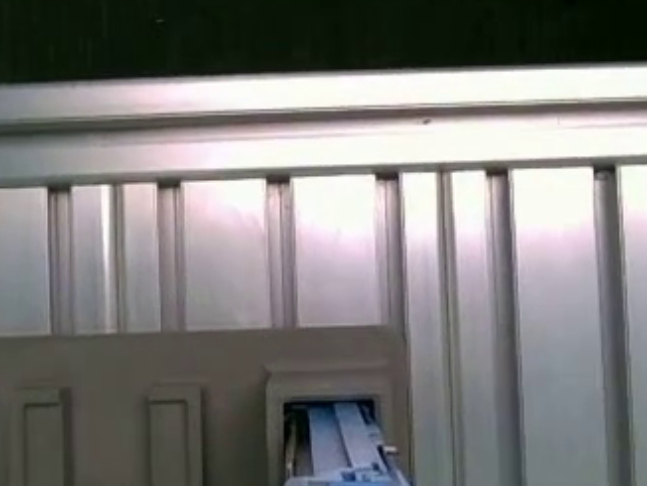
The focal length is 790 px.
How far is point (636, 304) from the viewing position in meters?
0.28

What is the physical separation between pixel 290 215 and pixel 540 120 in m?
0.10

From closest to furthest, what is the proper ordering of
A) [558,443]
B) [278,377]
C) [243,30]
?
[278,377] → [558,443] → [243,30]

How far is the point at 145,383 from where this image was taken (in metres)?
0.27

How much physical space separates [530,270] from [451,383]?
5.0 cm

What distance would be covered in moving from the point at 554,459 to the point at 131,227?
0.17 metres

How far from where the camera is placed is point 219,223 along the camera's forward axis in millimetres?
283

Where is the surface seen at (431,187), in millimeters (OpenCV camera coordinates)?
(39, -20, 286)

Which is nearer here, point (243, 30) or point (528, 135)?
point (528, 135)

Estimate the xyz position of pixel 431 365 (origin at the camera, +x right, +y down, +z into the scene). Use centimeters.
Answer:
(3.9, 4.4, 28.3)

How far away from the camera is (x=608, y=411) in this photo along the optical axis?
283 mm

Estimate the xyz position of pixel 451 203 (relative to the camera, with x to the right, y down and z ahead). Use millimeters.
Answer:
(46, -14, 285)

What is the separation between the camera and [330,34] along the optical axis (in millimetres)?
1101

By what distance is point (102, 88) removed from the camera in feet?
0.93

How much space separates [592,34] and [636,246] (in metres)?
0.91

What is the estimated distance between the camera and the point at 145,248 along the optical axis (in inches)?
11.10

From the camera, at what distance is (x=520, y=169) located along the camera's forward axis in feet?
0.94

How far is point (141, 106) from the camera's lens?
282mm

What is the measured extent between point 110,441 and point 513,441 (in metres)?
0.14

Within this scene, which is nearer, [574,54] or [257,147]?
[257,147]

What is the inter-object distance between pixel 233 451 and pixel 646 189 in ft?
0.57

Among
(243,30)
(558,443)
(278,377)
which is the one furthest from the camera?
(243,30)
